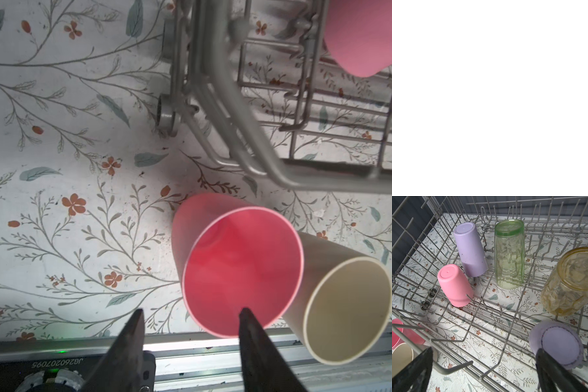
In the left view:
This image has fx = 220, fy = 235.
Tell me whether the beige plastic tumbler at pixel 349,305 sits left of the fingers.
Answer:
No.
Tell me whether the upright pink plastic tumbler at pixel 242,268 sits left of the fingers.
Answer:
No.
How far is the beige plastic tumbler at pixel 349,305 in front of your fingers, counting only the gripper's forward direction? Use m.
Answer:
About 0.061m.
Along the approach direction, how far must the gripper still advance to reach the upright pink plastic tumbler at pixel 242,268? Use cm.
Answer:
About 8.0cm.
